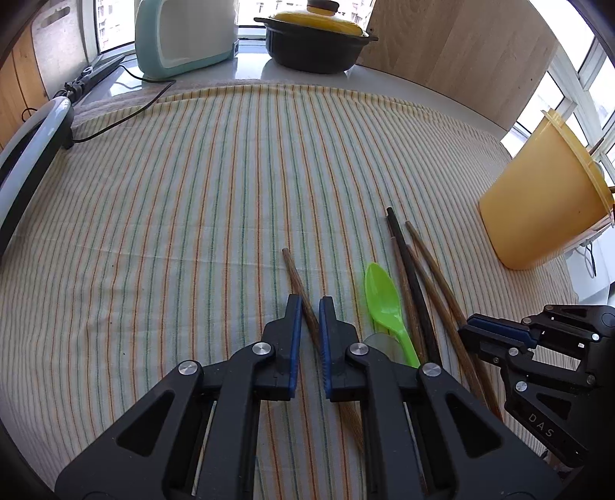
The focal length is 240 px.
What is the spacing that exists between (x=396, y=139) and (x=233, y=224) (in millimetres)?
195

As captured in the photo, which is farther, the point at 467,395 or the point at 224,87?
the point at 224,87

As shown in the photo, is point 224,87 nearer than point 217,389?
No

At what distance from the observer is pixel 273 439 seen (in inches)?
3.53

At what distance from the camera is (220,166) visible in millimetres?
162

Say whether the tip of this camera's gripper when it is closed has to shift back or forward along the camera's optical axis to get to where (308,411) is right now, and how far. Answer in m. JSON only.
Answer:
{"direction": "back", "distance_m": 0.030}

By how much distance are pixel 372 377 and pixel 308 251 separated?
0.298ft

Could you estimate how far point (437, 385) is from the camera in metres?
0.06

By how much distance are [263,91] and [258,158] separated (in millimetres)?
115

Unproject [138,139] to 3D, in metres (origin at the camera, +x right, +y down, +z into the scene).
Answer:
(-0.155, -0.095, 0.161)

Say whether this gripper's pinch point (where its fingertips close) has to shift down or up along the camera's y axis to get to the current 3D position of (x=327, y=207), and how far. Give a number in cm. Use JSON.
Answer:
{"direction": "up", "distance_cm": 5.9}

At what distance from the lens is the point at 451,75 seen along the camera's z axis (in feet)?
1.18

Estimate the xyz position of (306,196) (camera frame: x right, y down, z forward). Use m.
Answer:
(-0.001, -0.033, 0.164)

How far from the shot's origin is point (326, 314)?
0.331 ft

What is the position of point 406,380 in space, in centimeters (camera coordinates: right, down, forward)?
(3.3, 4.6, 6.5)

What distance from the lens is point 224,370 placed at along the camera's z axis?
69 mm

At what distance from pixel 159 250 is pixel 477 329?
21.0cm

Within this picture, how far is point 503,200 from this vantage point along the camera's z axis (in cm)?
16.9

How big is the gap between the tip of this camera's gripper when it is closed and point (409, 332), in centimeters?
6.7

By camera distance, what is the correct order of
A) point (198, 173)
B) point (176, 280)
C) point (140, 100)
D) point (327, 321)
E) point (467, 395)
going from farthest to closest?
point (140, 100) → point (198, 173) → point (176, 280) → point (327, 321) → point (467, 395)

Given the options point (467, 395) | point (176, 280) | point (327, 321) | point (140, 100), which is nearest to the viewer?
point (467, 395)

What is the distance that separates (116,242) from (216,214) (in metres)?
0.07

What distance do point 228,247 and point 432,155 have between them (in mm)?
236

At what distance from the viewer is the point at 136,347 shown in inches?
3.74

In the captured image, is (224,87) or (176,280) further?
(224,87)

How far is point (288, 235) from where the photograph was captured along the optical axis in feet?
0.48

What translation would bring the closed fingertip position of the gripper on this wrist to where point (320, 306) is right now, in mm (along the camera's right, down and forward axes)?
(6, -5, -21)
